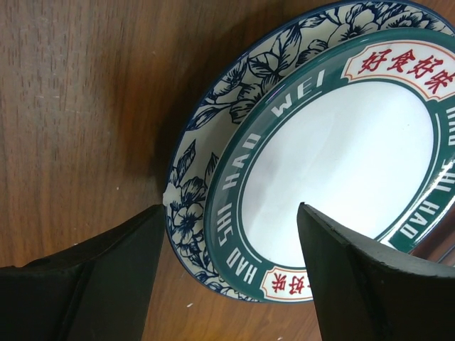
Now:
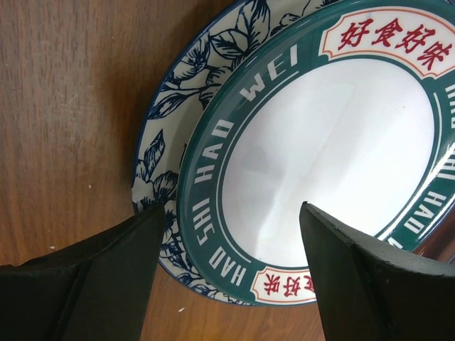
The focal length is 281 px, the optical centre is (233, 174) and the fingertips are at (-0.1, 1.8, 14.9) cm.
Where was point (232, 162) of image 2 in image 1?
[255, 171]
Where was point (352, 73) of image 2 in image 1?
[366, 93]
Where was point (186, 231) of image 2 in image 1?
[210, 233]
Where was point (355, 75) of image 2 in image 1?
[368, 95]
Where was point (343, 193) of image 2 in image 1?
[347, 200]
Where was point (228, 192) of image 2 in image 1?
[248, 198]
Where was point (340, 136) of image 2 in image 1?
[350, 149]
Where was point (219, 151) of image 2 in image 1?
[245, 161]
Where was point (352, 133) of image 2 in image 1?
[361, 146]
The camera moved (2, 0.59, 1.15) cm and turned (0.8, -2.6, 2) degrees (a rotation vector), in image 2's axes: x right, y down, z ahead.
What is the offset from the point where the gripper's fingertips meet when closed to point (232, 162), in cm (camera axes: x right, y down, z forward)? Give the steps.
In image 1: (255, 171)
Lens distortion: small
With the camera's turn undone = (255, 171) rotated by (-0.8, 2.6, -2) degrees = (268, 174)
Disparity in x = 268 - 232 = 36 px
Pixels from centre = 268 - 233 = 35 px
Depth = (focal length * move right - pixels from centre * move ahead) / disparity = (281 * 2 - 35 * 1.15) / 36 = (562 - 40.25) / 36 = 521.75 / 36 = 14.5 cm
Right of the camera = (x - centre x) * depth / focal length = (232 - 233) * 14.5 / 281 = -0.1 cm
Down from the camera = (y - centre y) * depth / focal length = (162 - 174) * 14.5 / 281 = -0.6 cm
Offset = (right, down, depth) - fingertips = (-0.1, -0.6, 14.5) - (-0.1, 1.8, 14.9) = (0.0, -2.4, -0.4) cm
Between the fingers? no
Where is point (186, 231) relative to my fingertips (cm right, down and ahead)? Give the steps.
In image 1: (210, 233)
Lens distortion: small
With the camera's turn undone = (210, 233) rotated by (-0.8, 2.6, -2) degrees = (225, 238)
Disparity in x = 225 - 186 = 39 px
Pixels from centre = 225 - 233 = -8 px
Depth = (focal length * move right - pixels from centre * move ahead) / disparity = (281 * 2 - (-8) * 1.15) / 39 = (562 - (-9.2)) / 39 = 571.2 / 39 = 14.6 cm
Right of the camera = (x - centre x) * depth / focal length = (186 - 233) * 14.6 / 281 = -2.4 cm
Down from the camera = (y - centre y) * depth / focal length = (231 - 174) * 14.6 / 281 = 3.0 cm
Offset = (right, down, depth) - fingertips = (-2.4, 3.0, 14.6) - (-0.1, 1.8, 14.9) = (-2.3, 1.2, -0.3) cm
Between the fingers? maybe
